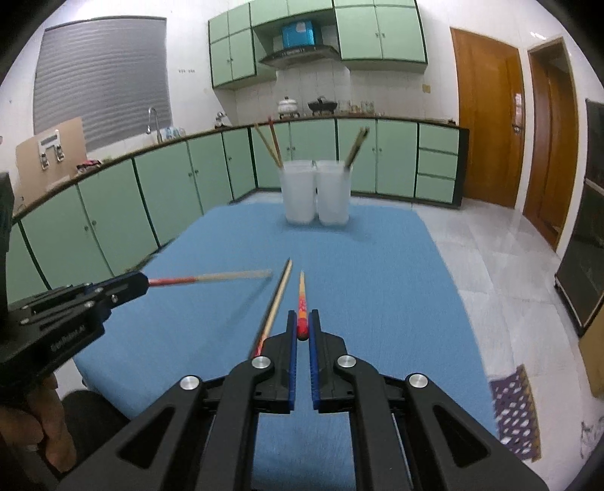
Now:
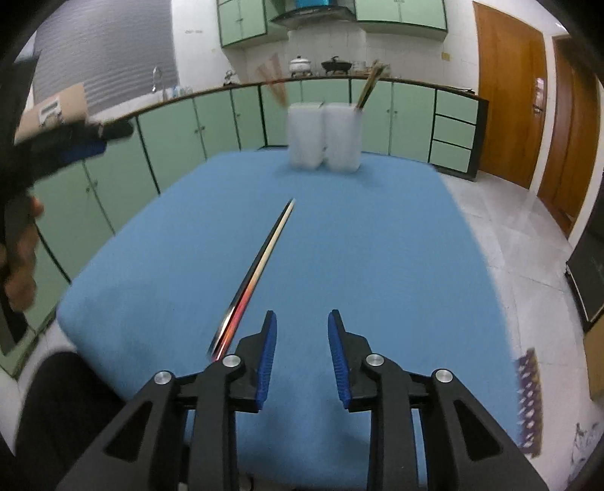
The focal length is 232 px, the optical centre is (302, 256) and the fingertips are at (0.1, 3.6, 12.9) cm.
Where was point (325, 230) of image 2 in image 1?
[320, 289]
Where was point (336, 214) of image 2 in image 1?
[329, 273]
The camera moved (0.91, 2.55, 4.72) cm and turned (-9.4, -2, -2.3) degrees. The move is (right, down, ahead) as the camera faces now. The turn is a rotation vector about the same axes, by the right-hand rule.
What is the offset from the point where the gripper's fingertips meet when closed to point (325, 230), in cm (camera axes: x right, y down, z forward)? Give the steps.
Same point in image 1: (320, 289)
Lens distortion: small
Corrected for the turn = (320, 289) rotated by (9.4, 2, 2.3) degrees = (327, 252)
Shift in y = 252 - 230 = 22 px
Pixels from centre = 252 - 256 = -4 px
Depth = (focal length * move down - pixels from centre * move ahead) / shift = (232 * 2.55 - (-4) * 4.72) / 22 = (591.6 - (-18.88)) / 22 = 610.48 / 22 = 27.7 cm
Right of the camera = (x - centre x) * depth / focal length = (325 - 302) * 27.7 / 232 = 2.7 cm
Down from the camera = (y - centre y) * depth / focal length = (230 - 256) * 27.7 / 232 = -3.1 cm
From the fingertips = (right, down, depth) - fingertips = (2.7, -3.1, 27.7) - (0.1, 3.6, 12.9) = (2.6, -6.7, 14.8) cm
Between the fingers? no
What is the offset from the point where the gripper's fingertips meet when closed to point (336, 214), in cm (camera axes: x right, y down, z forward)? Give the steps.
Same point in image 1: (329, 273)
Lens distortion: small
Corrected for the turn = (329, 273) rotated by (9.4, 2, 2.3) degrees = (337, 236)
Shift in y = 236 - 214 = 22 px
Pixels from centre = 236 - 256 = -20 px
Depth = (focal length * move down - pixels from centre * move ahead) / shift = (232 * 2.55 - (-20) * 4.72) / 22 = (591.6 - (-94.4)) / 22 = 686 / 22 = 31.2 cm
Right of the camera ≈ 4.6 cm
Down from the camera ≈ -5.8 cm
From the fingertips = (right, down, depth) - fingertips = (4.6, -5.8, 31.2) - (0.1, 3.6, 12.9) = (4.5, -9.4, 18.3) cm
Between the fingers? no
